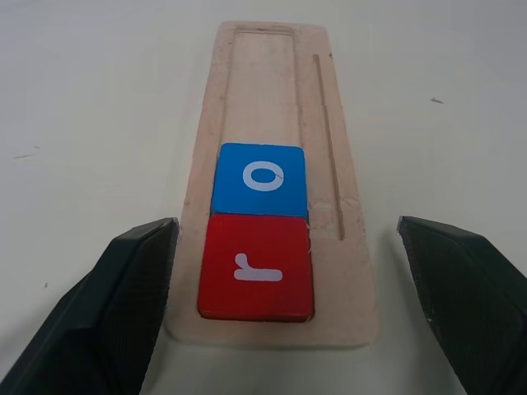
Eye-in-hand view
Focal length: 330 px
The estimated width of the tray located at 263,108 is 6.1 centimeters.
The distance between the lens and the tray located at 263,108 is 14.1 centimeters.
